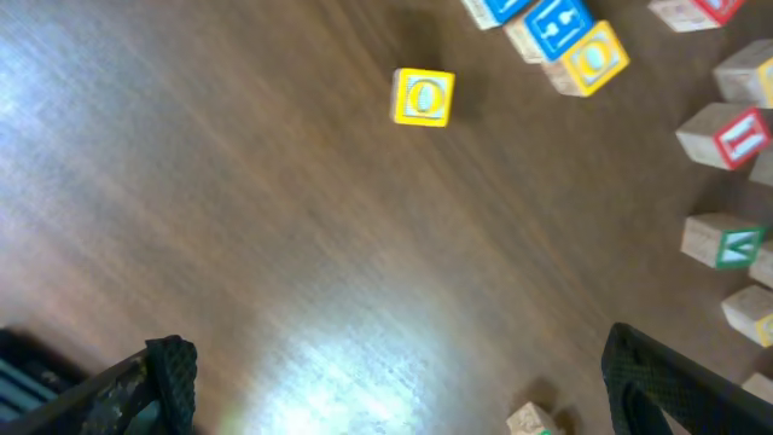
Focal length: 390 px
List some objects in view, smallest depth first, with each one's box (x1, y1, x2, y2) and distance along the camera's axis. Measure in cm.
- wooden letter block: [504, 0, 593, 63]; 21.5 cm
- wooden letter block: [391, 69, 455, 127]; 22.1 cm
- wooden letter block: [542, 21, 629, 97]; 22.2 cm
- wooden letter block: [676, 103, 771, 170]; 24.4 cm
- wooden letter block: [681, 214, 765, 269]; 27.3 cm

